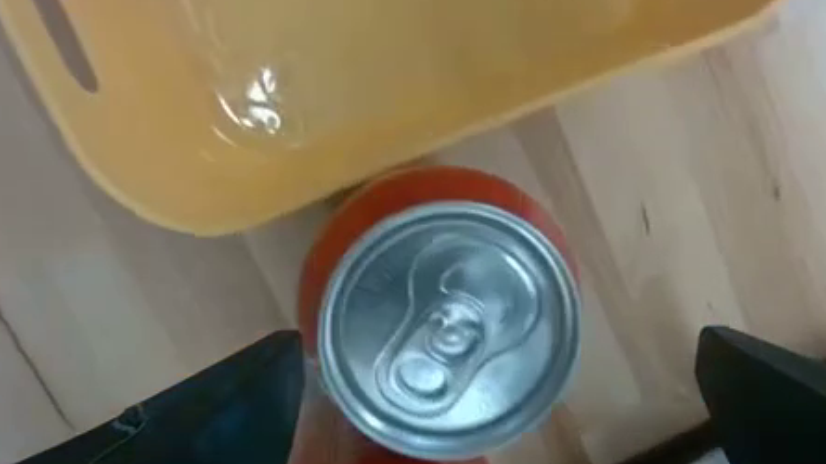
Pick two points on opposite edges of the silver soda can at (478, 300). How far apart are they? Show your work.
True size ~ 5.4 cm
Edge pixels: (316, 354), (570, 270)
Size in the image = sqrt((570 - 316)**2 + (354 - 270)**2) = 268 px
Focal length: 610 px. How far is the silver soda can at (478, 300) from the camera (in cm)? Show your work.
Depth = focal length * true size / size in the image = 610 * 5.4 / 268 = 12.3 cm
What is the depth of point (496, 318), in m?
0.125
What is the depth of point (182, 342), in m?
0.240
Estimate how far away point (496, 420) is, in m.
0.129
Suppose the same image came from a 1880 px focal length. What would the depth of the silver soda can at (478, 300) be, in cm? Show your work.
Depth = focal length * true size / size in the image = 1880 * 5.4 / 268 = 37.9 cm
